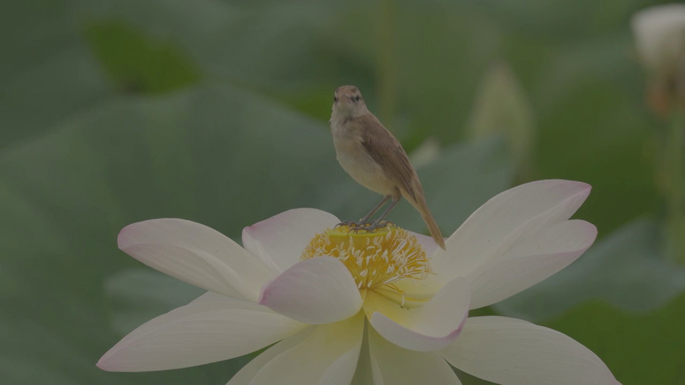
Edge to edge, how wide is the brown bird at (x=375, y=160)? A rough figure will do. Tell me briefly.
Somewhere near 5 cm.
How far does the camera sit from the brown bird at (x=375, y=160)? A rough figure will do. Tell me briefly.
Roughly 94 cm from the viewpoint.
Estimate the physical length of the white lotus petal at (x=198, y=337) from the picture. A rough figure will do. Answer in a sentence.
My estimate is 16 cm.
